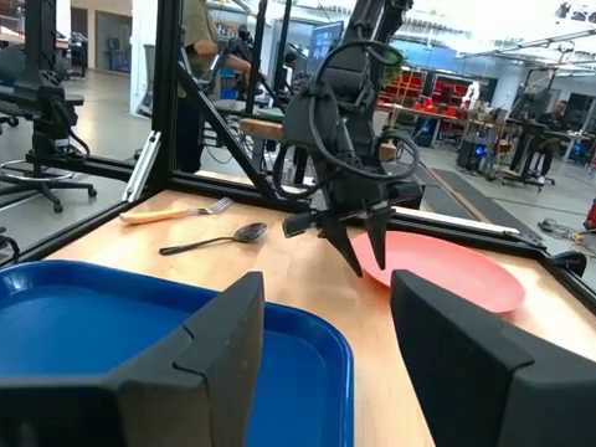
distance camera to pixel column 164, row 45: 0.7 m
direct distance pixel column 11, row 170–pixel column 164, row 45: 2.7 m
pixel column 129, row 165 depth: 0.8 m
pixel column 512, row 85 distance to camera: 5.1 m
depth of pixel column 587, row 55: 4.8 m
